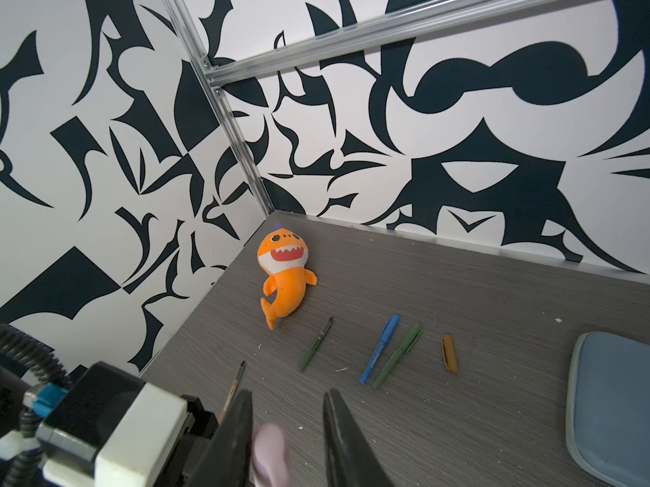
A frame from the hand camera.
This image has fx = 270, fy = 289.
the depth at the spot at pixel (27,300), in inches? 17.7 inches from the camera.
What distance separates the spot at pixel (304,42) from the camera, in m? Looks like 0.505 metres.
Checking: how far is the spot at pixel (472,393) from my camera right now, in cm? Roughly 44.8 centimetres.
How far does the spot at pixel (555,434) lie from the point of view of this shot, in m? Close to 0.400 metres.
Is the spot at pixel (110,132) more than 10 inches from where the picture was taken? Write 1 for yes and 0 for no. 1
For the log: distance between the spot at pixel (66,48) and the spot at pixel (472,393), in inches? Close to 34.8 inches.
